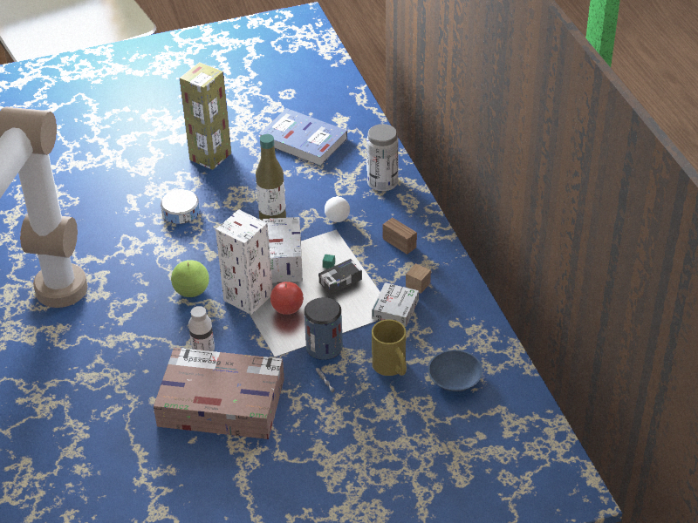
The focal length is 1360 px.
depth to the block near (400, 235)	2.93 m.
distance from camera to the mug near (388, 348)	2.64 m.
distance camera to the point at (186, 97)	3.07 m.
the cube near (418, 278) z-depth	2.84 m.
